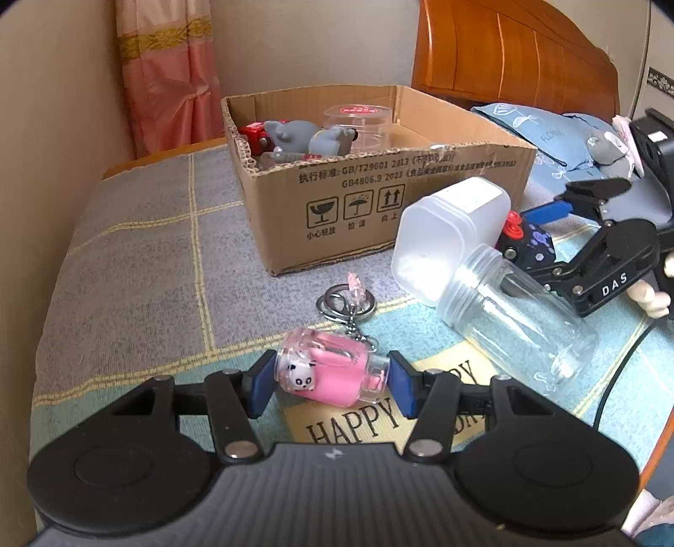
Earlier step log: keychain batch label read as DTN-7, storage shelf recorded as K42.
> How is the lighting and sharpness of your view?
Well lit and mostly sharp.
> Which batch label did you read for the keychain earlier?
The batch label I read was DTN-7.
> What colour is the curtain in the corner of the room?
The curtain is pink with a gold band.
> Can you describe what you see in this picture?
My gripper is holding a small keychain above a bed, with clear plastic containers, an open cardboard box of small items and another gripper device nearby.
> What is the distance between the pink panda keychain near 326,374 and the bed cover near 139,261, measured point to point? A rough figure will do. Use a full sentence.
The bed cover near 139,261 lies at a distance from the pink panda keychain near 326,374 of about 18 cm.
